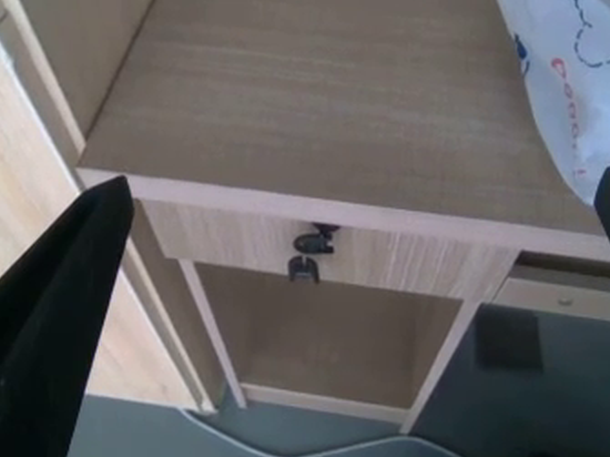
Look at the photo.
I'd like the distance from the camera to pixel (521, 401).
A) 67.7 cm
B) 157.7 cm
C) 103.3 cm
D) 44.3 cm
C)
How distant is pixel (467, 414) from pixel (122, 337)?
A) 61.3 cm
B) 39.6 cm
A)
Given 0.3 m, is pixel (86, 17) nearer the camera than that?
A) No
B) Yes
A)
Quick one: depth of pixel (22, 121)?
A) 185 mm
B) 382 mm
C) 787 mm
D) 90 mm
B)
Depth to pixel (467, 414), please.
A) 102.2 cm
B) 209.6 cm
A)
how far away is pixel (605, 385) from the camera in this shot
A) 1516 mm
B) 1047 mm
B)
